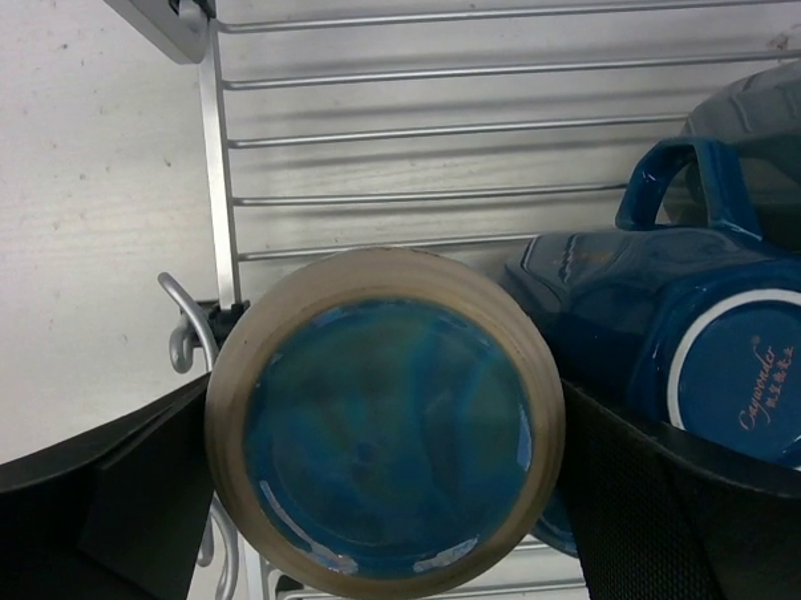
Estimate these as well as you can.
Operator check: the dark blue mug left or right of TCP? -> right
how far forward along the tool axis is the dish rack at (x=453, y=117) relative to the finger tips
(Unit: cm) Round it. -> 16
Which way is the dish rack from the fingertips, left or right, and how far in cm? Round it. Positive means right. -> +3
